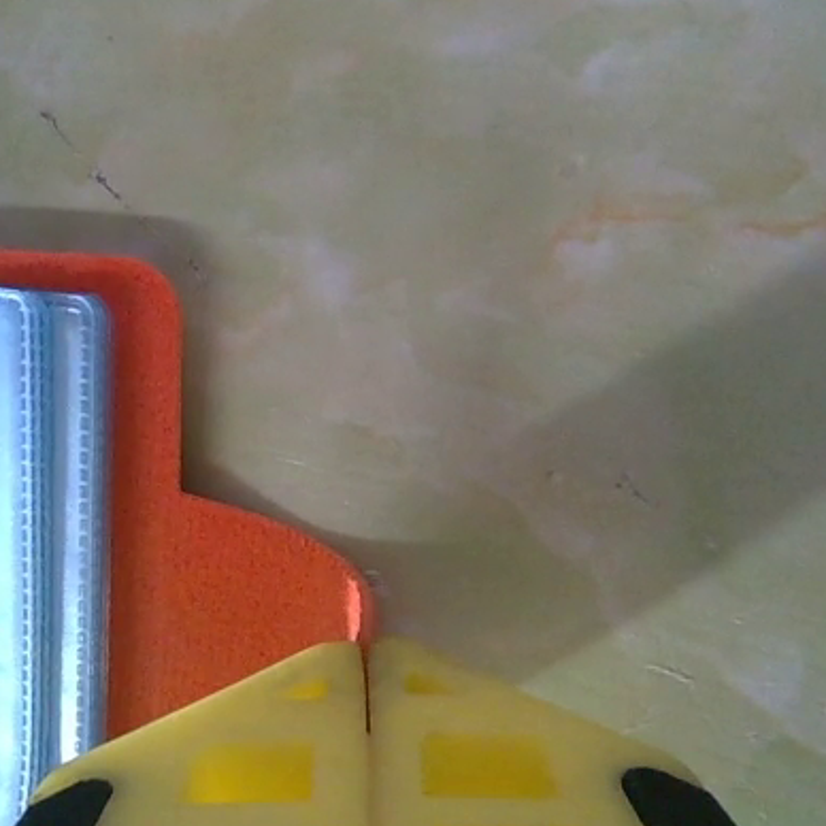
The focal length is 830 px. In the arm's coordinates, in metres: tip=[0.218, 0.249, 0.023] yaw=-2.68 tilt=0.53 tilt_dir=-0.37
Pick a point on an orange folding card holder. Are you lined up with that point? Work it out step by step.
Orange folding card holder: at (220, 592)
Going straight down, the gripper lands at: (402, 643)
Gap right in the image ≈ -0.024 m
Gap up in the image ≈ 0.005 m
Image right, in the arm's axes = (cos(yaw), sin(yaw)) = (cos(-2.68), sin(-2.68)) = (-0.895, -0.445)
Image up, in the arm's axes = (-sin(yaw), cos(yaw)) = (0.445, -0.895)
Move = gap right × image right + gap up × image up = -0.024 × (-0.895, -0.445) + 0.005 × (0.445, -0.895) = (0.024, 0.006) m
Goal = tip + move = (0.218, 0.249) + (0.024, 0.006) = (0.242, 0.255) m
Length of the move = √(0.024² + 0.006²) = 0.025 m
Lined up (within 0.02 m)? 0.025 ≥ 0.02, so no
